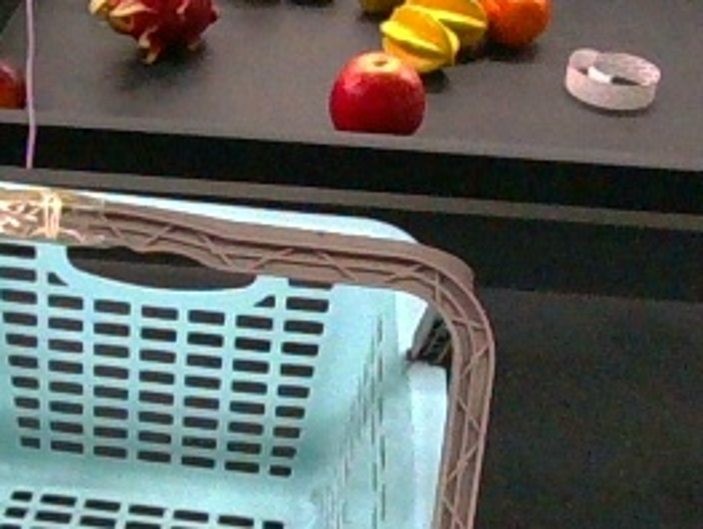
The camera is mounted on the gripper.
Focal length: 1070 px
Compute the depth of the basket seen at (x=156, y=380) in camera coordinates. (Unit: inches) Approx. 25.5 inches.
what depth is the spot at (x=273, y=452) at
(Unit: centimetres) Approx. 67.5 centimetres.
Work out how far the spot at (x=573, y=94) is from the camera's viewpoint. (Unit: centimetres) Approx. 127.0 centimetres.
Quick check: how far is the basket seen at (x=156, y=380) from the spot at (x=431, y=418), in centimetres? Approx. 24.1 centimetres.
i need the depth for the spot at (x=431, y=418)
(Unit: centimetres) Approx. 46.2 centimetres.
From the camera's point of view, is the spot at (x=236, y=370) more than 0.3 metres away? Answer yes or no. Yes.
